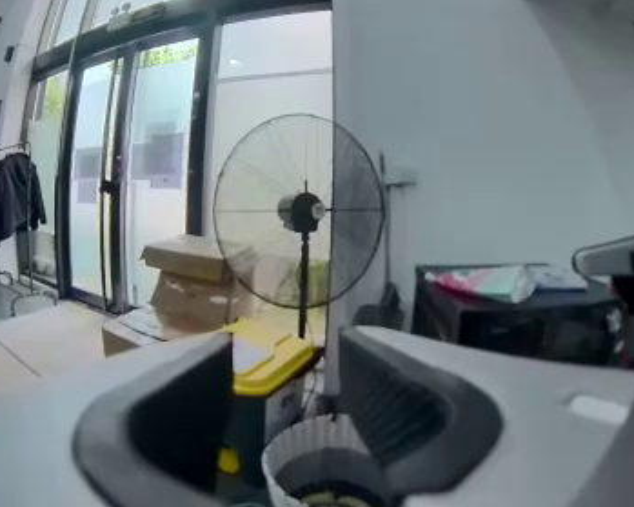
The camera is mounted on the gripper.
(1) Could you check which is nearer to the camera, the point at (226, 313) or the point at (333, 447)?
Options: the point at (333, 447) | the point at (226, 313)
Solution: the point at (333, 447)
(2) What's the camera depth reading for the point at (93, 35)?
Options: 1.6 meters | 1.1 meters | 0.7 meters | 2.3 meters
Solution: 1.6 meters
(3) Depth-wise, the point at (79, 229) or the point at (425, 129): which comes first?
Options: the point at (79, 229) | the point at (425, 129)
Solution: the point at (425, 129)
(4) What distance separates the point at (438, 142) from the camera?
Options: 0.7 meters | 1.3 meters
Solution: 1.3 meters
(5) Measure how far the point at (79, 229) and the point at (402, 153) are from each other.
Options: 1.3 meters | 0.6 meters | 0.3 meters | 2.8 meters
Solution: 2.8 meters
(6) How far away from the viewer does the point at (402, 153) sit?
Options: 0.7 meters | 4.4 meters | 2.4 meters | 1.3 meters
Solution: 1.3 meters
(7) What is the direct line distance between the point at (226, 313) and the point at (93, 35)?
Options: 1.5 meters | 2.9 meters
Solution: 2.9 meters
